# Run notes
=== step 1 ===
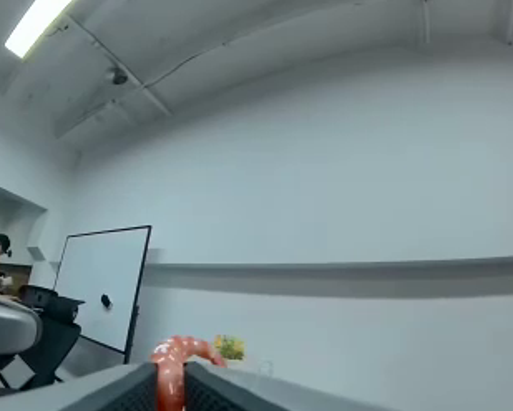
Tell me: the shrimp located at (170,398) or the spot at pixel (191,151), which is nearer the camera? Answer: shrimp located at (170,398)
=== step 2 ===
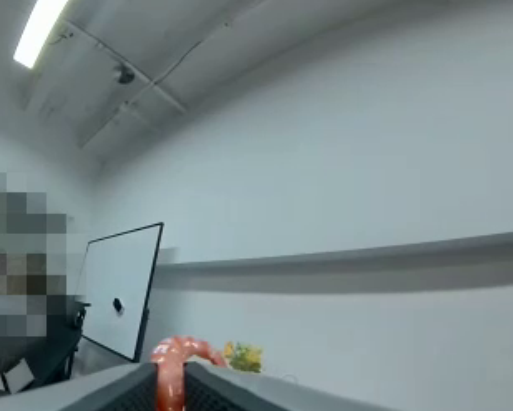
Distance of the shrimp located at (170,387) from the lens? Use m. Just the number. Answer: 0.08
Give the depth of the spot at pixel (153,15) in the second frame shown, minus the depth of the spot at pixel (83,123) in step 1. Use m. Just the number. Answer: -0.60
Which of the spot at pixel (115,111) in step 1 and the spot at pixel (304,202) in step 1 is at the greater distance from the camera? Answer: spot at pixel (115,111) in step 1
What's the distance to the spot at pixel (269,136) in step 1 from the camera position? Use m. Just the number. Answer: 1.61
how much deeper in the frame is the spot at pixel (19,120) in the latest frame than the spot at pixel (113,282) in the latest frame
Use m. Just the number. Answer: 0.41
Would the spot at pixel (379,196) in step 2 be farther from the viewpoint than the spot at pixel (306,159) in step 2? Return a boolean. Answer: false
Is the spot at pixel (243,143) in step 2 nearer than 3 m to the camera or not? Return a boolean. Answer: true
